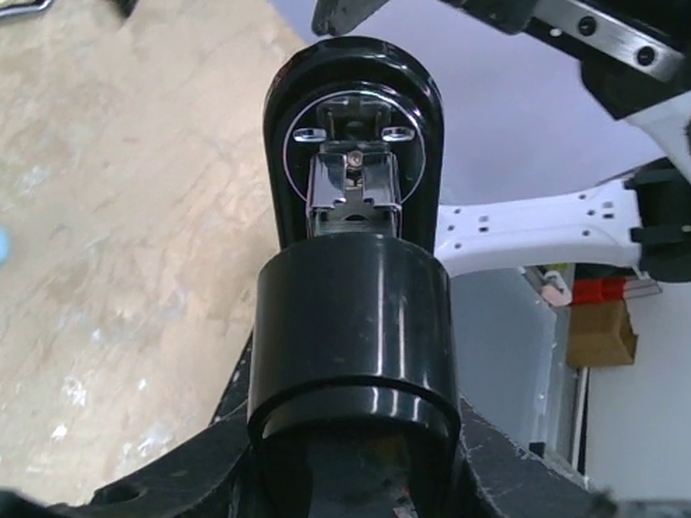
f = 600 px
What's the distance to the spot at pixel (x=439, y=62) from the camera position? I need it in millimeters. Answer in JSON.

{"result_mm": 745}

depth of the spot at pixel (x=553, y=259)
I need it in millimeters. Answer in JSON.

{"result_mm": 497}

Can you tell how far the spot at pixel (x=626, y=250) is from the camera? I need it in millimeters. Answer in JSON.

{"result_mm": 467}

Guess how far the spot at pixel (x=679, y=469) is from the lens. I need it in millimeters. Answer in JSON.

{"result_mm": 2269}

